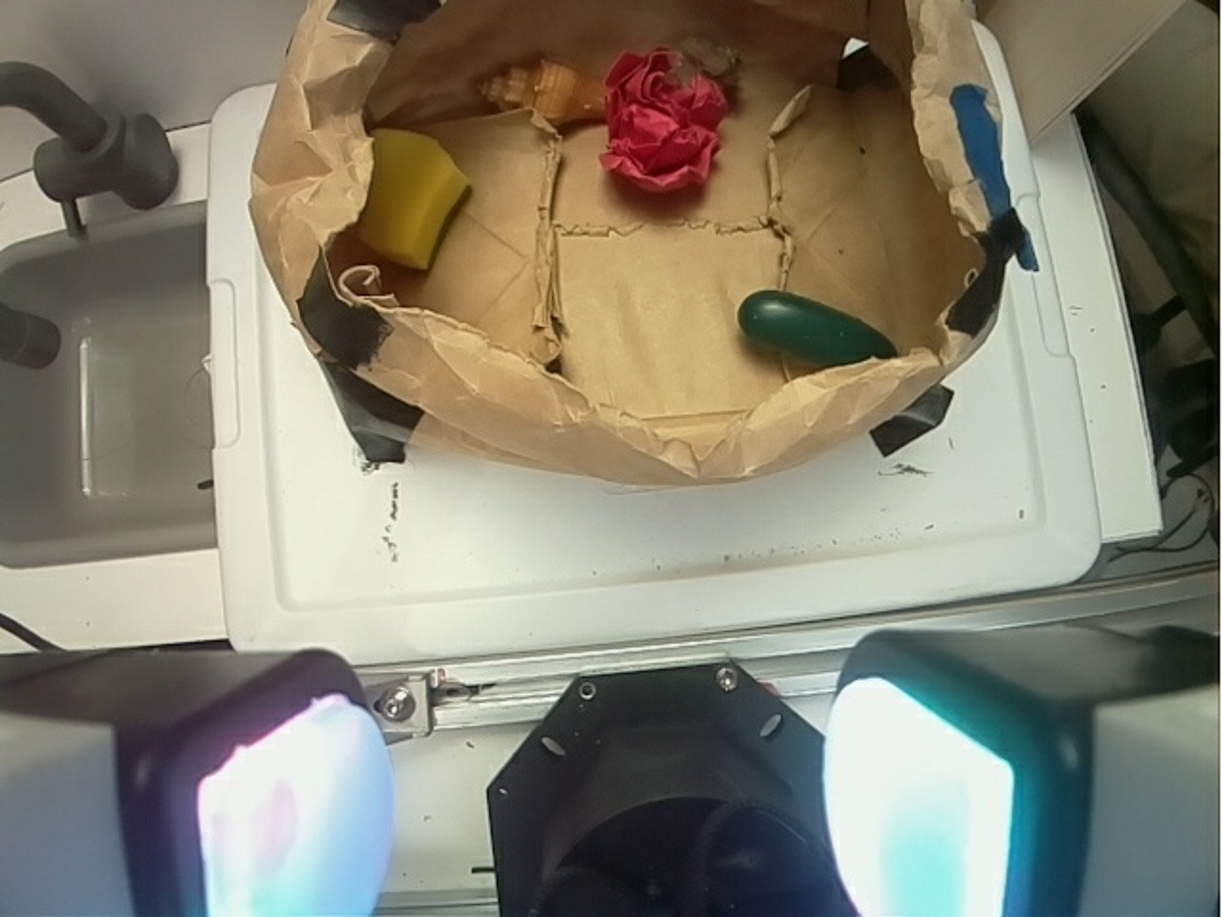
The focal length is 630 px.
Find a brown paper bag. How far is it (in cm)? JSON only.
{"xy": [566, 339], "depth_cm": 28.7}
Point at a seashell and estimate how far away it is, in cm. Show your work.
Location: (548, 86)
Edges: (538, 114), (553, 61)
Size in pixels = sqrt((553 - 538)^2 + (114 - 61)^2) = 55 px
Physical size: about 2.5 cm
Distance = focal length * physical size / size in pixels = 630 * 2.5 / 55 = 28.6 cm
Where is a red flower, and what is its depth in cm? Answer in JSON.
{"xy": [663, 119], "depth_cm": 25.1}
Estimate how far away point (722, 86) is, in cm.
28.1
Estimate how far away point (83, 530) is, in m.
0.34
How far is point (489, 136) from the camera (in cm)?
29.4
